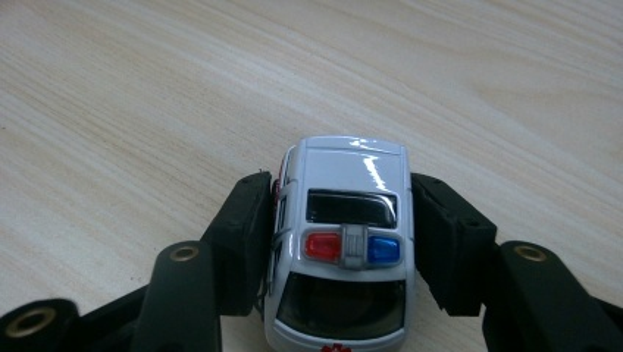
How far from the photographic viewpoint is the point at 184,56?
13.3 cm

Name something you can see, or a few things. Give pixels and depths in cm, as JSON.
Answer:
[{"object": "white toy police car", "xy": [354, 170], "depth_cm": 7.7}]

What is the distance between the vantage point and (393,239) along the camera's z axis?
7.0 cm

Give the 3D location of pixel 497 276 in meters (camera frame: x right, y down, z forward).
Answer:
(0.039, 0.021, 0.066)

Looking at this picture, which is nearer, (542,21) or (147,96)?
(147,96)

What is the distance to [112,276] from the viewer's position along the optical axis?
0.104 metres

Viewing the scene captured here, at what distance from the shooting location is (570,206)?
117 millimetres

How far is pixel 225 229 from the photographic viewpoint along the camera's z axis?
6.8 centimetres

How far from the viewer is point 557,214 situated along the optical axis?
0.384 ft

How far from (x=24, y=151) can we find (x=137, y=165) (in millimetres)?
42

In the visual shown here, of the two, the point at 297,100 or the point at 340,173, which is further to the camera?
the point at 297,100

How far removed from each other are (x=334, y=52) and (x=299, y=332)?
111mm

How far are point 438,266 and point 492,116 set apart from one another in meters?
0.084

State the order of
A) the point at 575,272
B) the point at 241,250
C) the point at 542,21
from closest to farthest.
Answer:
the point at 241,250
the point at 575,272
the point at 542,21

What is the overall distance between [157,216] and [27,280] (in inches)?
1.73

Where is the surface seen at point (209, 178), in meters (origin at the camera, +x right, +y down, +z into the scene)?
(-0.037, 0.001, 0.116)

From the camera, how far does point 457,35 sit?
143mm

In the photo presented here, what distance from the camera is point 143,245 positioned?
0.107 meters
